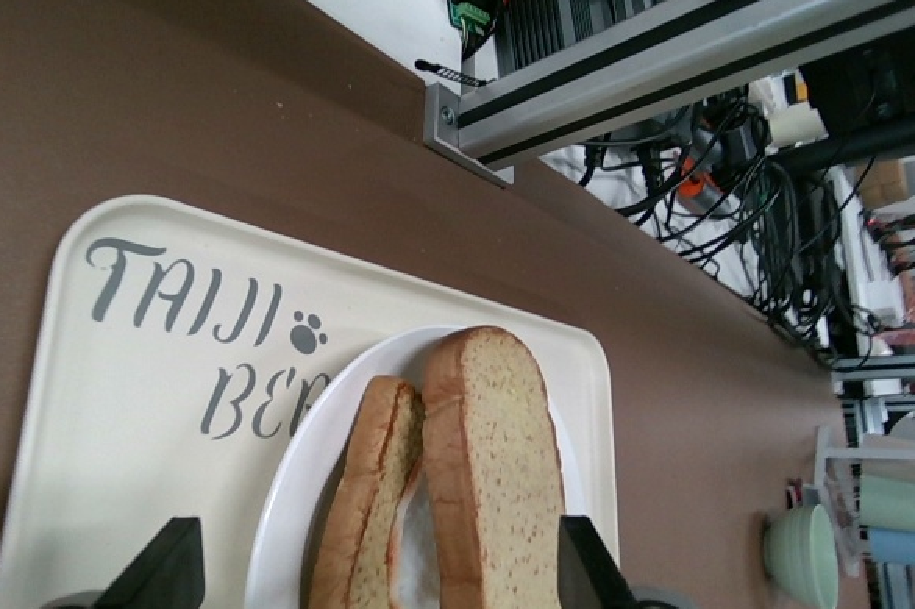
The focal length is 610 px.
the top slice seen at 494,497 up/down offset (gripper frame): down by 23 mm
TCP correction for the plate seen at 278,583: left by 41 mm, down by 44 mm
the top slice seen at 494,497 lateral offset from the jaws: right by 40 mm
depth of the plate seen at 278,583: 217 mm
